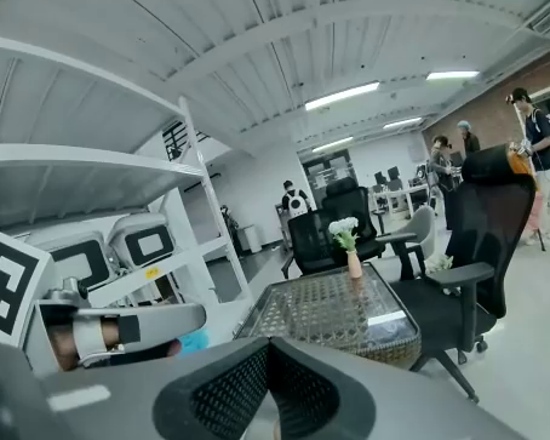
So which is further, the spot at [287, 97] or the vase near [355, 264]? spot at [287, 97]
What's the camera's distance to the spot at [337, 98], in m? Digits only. 2.572
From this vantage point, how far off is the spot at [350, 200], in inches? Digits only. 77.2
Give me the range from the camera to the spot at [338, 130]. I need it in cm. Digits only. 494.6
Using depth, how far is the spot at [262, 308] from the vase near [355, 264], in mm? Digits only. 495
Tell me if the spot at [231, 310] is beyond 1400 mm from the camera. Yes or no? No.
